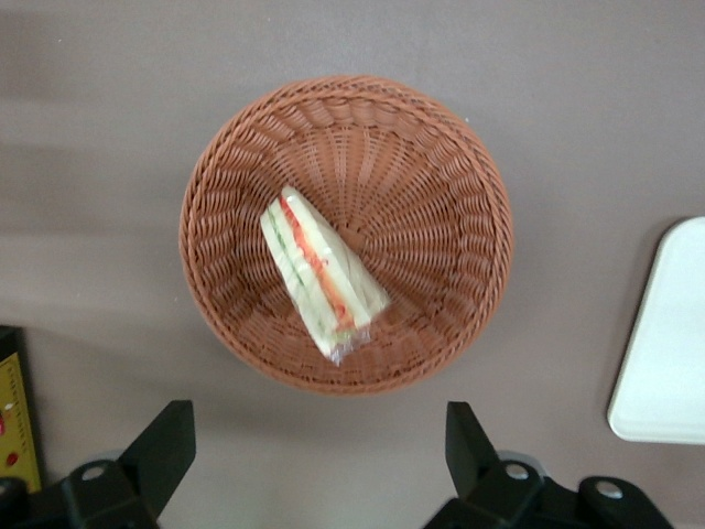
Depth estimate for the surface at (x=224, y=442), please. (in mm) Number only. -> 517
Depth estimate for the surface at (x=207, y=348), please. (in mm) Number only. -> 474
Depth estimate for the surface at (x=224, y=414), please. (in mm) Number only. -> 504
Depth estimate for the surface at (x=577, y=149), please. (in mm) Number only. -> 398
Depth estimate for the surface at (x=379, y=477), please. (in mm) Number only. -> 534
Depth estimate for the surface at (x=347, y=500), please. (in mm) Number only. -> 547
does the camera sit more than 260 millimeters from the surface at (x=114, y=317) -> Yes
